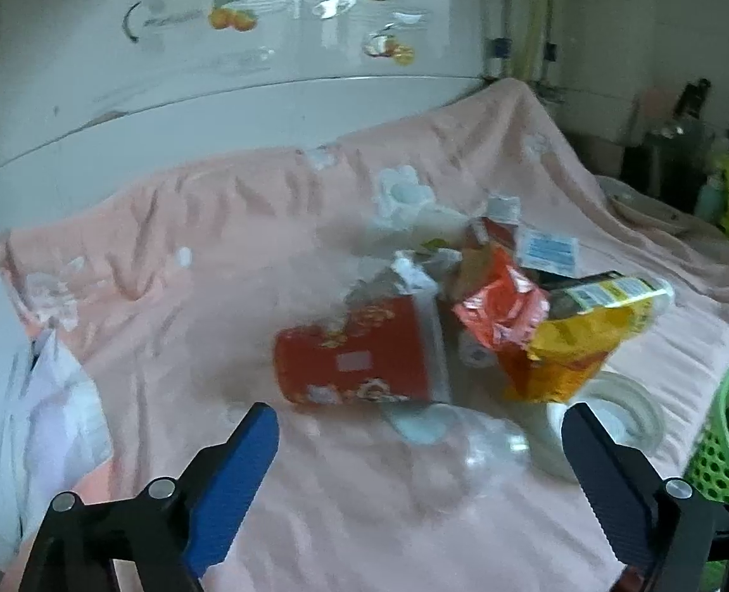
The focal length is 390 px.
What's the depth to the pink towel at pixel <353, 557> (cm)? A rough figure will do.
19 cm
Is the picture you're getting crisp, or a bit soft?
A bit soft and smeary
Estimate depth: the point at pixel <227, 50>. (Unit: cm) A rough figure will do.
40 cm
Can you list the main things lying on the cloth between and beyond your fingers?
A red cup, a clear plastic cup or bottle, shiny red and yellow wrappers, a roll of tape or ring-shaped white item, and other packaging
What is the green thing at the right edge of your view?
It's part of a green plastic basket with holes in it.
